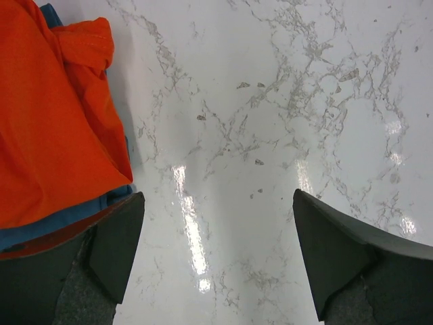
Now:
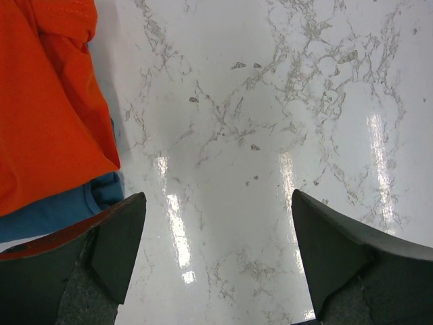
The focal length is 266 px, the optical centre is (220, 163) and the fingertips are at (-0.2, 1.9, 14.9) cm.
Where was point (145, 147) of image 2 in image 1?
[156, 162]
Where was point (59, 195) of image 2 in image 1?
[78, 205]
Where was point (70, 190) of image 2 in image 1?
[87, 201]
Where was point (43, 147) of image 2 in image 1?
[65, 163]
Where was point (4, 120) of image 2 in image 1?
[33, 139]
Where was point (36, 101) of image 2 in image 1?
[60, 123]
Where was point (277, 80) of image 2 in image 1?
[279, 98]
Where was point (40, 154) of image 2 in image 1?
[63, 169]
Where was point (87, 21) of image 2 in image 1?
[105, 51]
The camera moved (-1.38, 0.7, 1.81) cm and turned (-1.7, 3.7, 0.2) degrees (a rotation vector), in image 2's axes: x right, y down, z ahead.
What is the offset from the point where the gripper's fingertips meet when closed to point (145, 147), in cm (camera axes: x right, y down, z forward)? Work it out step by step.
Same point in image 1: (156, 162)
Lens distortion: small
Without the rotation = (156, 162) rotated by (1.7, -3.7, -0.2) degrees = (137, 154)
Shift in x = 137 − 145 = -8 px, too small to triangulate
Estimated depth ≈ 28.8 cm
Right of the camera = (x − centre x) × depth ÷ focal length = (145 − 220) × 28.8 ÷ 266 = -8.1 cm
Down from the camera = (y − centre y) × depth ÷ focal length = (147 − 163) × 28.8 ÷ 266 = -1.7 cm
From the fingertips = (right, down, depth) − fingertips = (-8.1, -1.7, 28.8) − (-0.2, 1.9, 14.9) = (-7.9, -3.6, 13.9) cm
Between the fingers? no
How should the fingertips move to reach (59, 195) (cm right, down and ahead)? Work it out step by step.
Same point in image 1: (78, 205)
Lens distortion: small
Without the rotation = (78, 205) rotated by (1.7, -3.7, -0.2) degrees = (56, 199)
Shift in y = 199 − 195 = 4 px, too small to triangulate
Estimated depth ≈ 24.8 cm
Right of the camera ≈ -15.2 cm
Down from the camera ≈ 3.0 cm
From the fingertips = (right, down, depth) − fingertips = (-15.2, 3.0, 24.8) − (-0.2, 1.9, 14.9) = (-15.0, 1.1, 9.9) cm
Between the fingers? no
